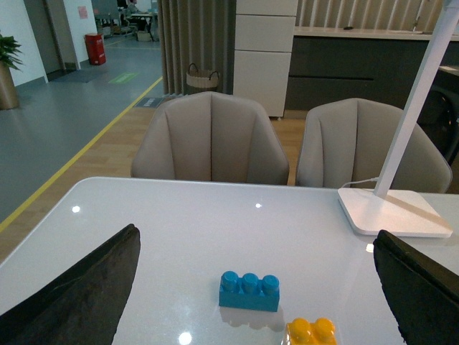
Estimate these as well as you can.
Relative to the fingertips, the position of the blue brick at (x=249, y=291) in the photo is lower.
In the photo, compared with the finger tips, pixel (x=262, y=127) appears higher.
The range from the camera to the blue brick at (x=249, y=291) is 441 mm.
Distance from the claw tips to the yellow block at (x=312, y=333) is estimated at 357 mm.
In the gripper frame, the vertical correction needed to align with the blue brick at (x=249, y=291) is 306 mm down.
